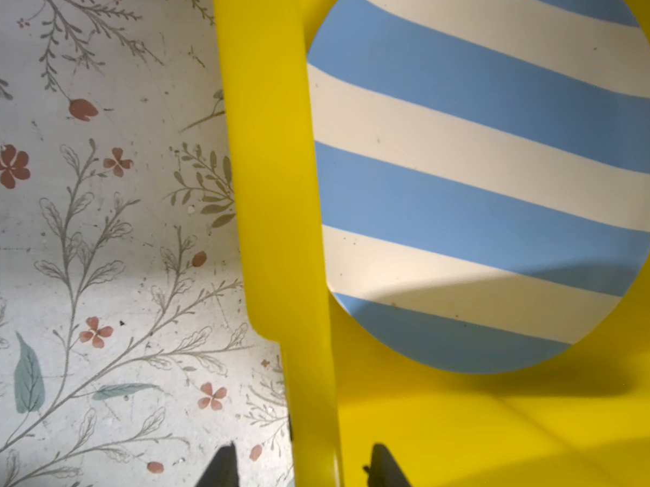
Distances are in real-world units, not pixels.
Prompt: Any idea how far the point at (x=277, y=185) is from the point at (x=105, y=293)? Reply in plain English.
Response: My estimate is 12.7 cm.

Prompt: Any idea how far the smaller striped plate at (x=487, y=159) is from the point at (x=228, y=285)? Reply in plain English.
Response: My estimate is 14.0 cm.

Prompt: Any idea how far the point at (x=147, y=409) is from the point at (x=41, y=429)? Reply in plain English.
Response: My estimate is 4.8 cm.

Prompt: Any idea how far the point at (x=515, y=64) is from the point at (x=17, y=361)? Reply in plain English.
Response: My estimate is 27.2 cm.

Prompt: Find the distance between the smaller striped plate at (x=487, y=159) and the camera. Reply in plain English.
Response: I'd say 18.8 cm.

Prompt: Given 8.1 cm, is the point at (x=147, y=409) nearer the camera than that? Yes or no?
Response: no

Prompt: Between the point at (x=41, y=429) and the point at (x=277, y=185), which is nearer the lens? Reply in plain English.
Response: The closer one is the point at (x=277, y=185).

